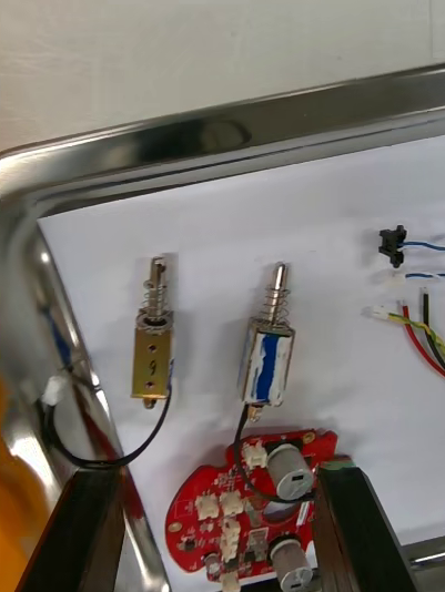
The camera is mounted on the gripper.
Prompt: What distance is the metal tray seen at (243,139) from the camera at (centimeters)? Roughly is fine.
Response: About 12cm.

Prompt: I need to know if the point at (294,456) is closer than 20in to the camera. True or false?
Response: True

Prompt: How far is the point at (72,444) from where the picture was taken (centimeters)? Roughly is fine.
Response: That's 17cm.

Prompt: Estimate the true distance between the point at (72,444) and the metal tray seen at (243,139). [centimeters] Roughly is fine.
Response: Close to 13cm.

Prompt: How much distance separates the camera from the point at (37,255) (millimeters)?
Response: About 146mm from the camera.

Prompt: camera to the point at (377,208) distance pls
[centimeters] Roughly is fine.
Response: Depth: 16cm.

